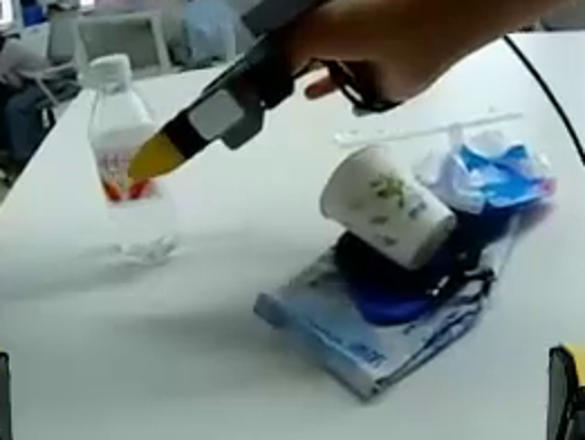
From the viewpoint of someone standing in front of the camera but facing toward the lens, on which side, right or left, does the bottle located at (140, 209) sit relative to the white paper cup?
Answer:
right
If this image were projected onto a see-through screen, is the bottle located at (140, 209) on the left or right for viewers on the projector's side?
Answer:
left
